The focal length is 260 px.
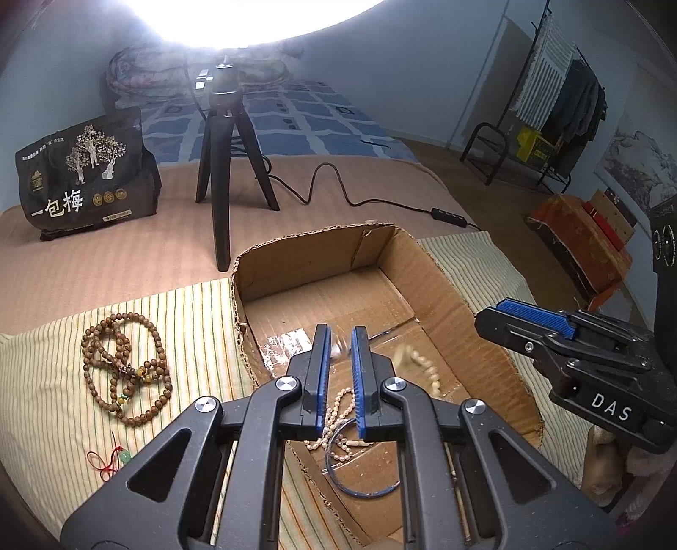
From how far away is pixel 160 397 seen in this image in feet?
0.497

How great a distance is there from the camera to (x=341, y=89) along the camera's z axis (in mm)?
1315

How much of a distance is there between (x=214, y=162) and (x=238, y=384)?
7.74 inches

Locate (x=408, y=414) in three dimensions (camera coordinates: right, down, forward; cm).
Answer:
(2.0, 4.3, 6.5)

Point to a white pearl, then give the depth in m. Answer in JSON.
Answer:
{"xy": [339, 345], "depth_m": 0.220}

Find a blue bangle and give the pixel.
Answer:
[360, 487]

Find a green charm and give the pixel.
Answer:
(125, 455)

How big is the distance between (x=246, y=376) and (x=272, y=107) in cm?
78.2

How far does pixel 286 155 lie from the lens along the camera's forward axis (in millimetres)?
449

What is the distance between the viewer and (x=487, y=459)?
45 millimetres

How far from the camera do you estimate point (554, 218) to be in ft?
3.737

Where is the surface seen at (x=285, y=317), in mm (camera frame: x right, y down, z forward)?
(-47, 45, 225)

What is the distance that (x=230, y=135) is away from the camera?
0.207 meters

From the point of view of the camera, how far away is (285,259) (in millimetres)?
218

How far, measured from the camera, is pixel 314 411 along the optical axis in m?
0.071

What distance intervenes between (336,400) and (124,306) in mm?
219

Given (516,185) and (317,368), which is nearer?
(317,368)

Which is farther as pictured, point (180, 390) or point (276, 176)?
point (276, 176)

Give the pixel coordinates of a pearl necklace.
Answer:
[339, 419]

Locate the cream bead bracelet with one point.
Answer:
(432, 372)

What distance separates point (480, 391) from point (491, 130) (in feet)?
6.936

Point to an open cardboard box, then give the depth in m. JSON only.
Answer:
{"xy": [444, 288], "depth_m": 0.226}

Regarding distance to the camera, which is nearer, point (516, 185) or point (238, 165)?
point (238, 165)
